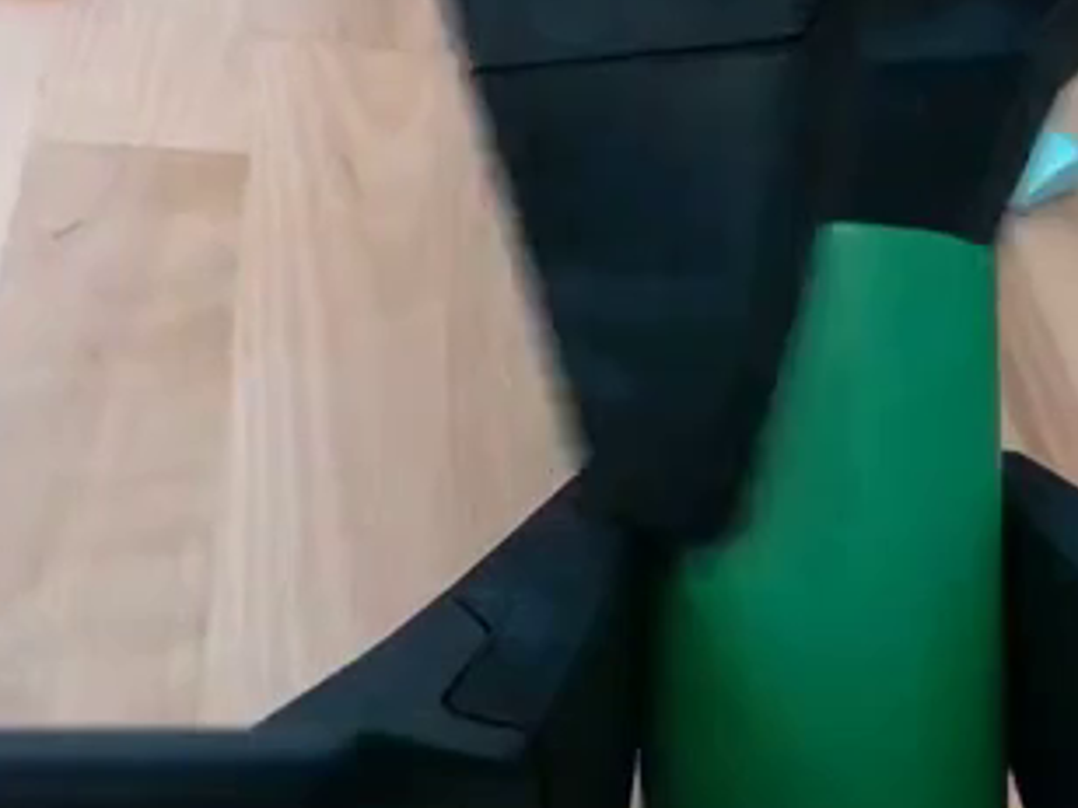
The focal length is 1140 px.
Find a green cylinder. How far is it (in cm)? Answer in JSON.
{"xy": [827, 676], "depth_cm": 8.1}
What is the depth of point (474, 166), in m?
0.298
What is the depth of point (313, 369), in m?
0.247
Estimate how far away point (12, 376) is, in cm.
22.7
